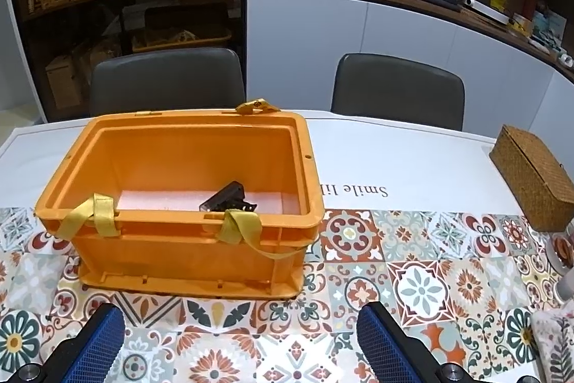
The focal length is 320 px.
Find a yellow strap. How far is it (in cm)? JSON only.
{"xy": [254, 106], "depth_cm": 37.8}
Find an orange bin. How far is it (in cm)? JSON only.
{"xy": [159, 164], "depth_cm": 45.0}
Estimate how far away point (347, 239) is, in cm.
44.4
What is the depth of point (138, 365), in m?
0.324
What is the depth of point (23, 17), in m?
0.796
